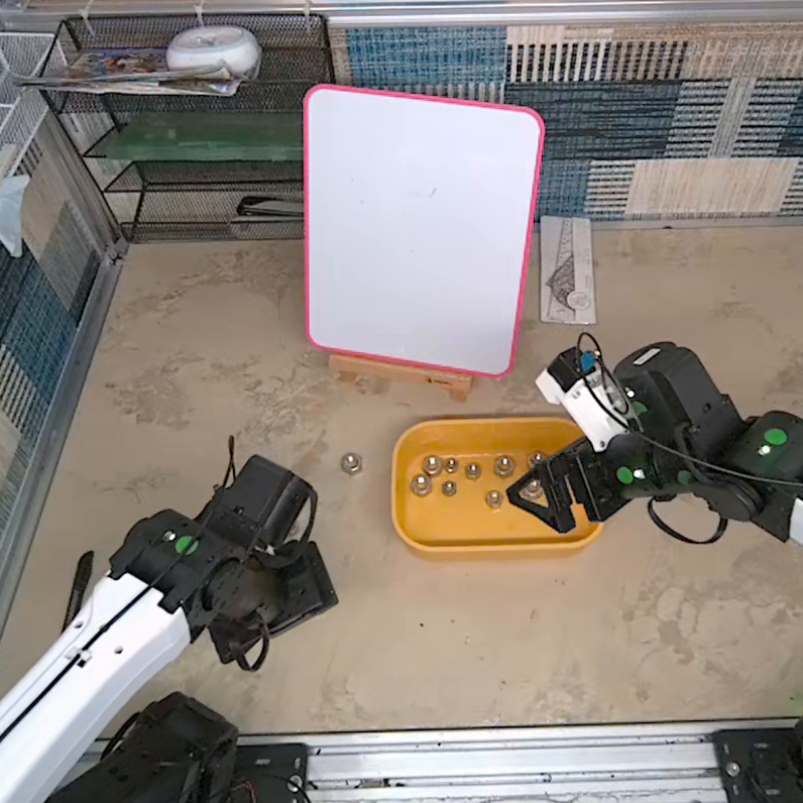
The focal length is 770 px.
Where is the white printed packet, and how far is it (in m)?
(567, 239), 1.204 m
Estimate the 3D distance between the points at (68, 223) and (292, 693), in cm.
75.4
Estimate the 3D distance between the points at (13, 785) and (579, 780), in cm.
54.6
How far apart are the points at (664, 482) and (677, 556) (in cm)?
31.0
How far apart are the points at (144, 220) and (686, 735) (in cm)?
96.1
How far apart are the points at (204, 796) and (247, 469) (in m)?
0.293
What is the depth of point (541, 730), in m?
0.795
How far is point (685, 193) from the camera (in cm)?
123.3
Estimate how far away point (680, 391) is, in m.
0.588
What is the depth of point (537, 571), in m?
0.886
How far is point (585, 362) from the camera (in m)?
0.687
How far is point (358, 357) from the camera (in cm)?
100.9
